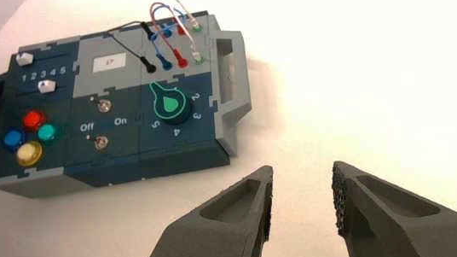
Question: Suppose something hits the green button seen at (47, 130) on the side next to the green pointer knob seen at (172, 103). Does the green button seen at (47, 130) move left or right in the image?
[1] left
[2] right
Answer: 1

Question: If the green pointer knob slid steadily leftward across the picture while the green button seen at (47, 130) stayed put, would their side-to-side gap shrink at first?
[1] no
[2] yes
Answer: 2

